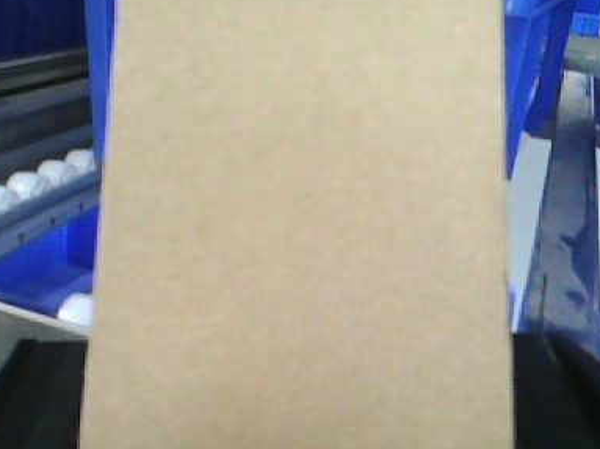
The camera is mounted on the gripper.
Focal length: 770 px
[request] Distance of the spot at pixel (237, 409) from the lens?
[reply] about 3.5 in
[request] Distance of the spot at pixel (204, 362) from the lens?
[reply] about 3.5 in
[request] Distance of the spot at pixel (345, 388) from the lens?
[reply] about 3.5 in
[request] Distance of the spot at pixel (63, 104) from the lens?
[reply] about 29.7 in
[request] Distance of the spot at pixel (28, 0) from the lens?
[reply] about 37.2 in
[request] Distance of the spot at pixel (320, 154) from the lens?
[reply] about 3.5 in
